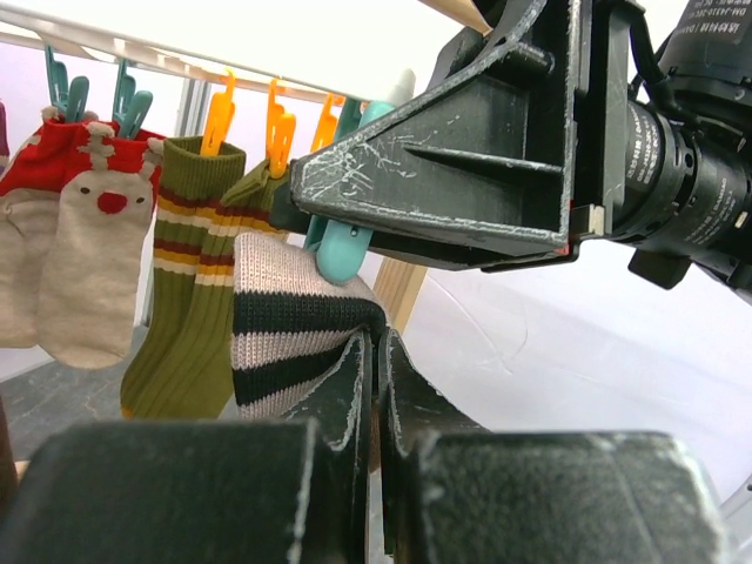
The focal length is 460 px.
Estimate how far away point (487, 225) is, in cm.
13.3
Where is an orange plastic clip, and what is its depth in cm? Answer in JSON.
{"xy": [220, 116], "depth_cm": 35.6}
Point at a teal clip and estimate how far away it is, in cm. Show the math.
Pixel: (68, 99)
Opposite edges: (49, 84), (88, 81)
Size in pixels = √((88 − 49)² + (84 − 81)²) = 39 px
Actual size ≈ 2.2 cm
Distance = focal length × actual size / size in pixels = 460 × 2.2 / 39 = 25.9 cm
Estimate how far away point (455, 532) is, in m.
0.029
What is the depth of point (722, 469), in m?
0.657
